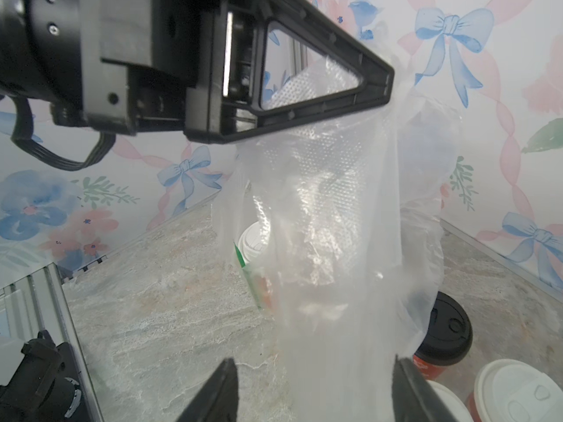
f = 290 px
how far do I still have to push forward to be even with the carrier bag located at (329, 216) 0.063 m
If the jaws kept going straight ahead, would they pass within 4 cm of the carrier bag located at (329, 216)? yes
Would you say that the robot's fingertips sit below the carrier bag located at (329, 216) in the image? yes
